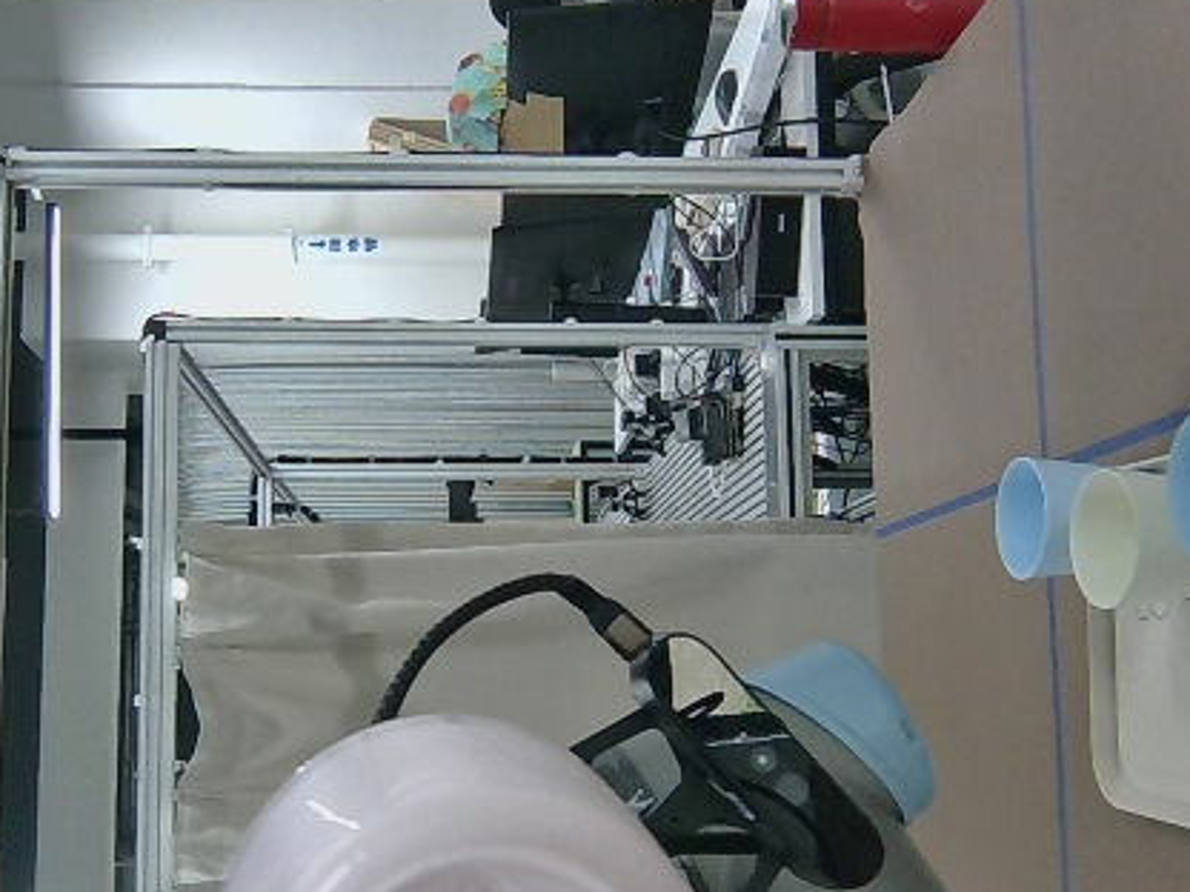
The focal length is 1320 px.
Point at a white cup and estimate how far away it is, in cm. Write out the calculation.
Position in the image: (1131, 561)
Endpoints: (1158, 475), (1171, 601)
Apparent size = √((1171 − 1158)² + (601 − 475)²) = 127 px
Real size ≈ 6.7 cm
Depth = focal length × real size ÷ apparent size = 1320 × 6.7 ÷ 127 = 69.6 cm
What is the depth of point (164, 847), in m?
1.877
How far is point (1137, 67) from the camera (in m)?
0.849
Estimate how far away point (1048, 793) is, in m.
0.984
